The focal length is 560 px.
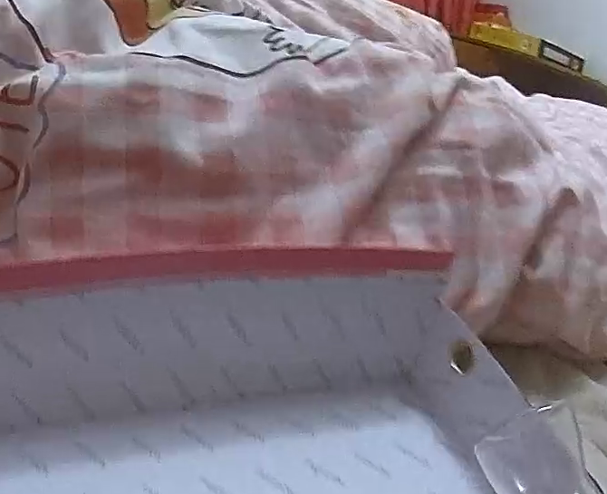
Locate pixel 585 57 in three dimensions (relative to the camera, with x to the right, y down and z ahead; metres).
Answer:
(1.310, -0.942, 2.237)

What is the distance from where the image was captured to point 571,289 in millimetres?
359

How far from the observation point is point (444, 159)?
1.091 ft

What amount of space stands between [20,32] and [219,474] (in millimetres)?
252

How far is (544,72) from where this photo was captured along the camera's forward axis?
87.80 inches

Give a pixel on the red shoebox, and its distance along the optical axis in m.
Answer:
[173, 269], 0.237 m

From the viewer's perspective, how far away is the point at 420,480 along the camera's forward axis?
0.844ft

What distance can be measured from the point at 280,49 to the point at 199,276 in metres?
0.150

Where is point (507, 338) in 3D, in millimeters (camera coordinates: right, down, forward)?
(155, 60, 396)

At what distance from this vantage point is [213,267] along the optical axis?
0.801 feet

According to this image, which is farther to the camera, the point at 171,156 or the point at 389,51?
the point at 389,51

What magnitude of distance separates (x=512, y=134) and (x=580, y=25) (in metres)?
2.437

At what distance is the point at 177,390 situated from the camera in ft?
0.878

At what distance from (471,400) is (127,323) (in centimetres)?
18.4

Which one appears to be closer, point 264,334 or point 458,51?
point 264,334

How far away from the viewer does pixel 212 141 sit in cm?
27.4

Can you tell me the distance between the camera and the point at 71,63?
0.261m

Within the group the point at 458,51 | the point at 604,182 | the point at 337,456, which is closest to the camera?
the point at 337,456
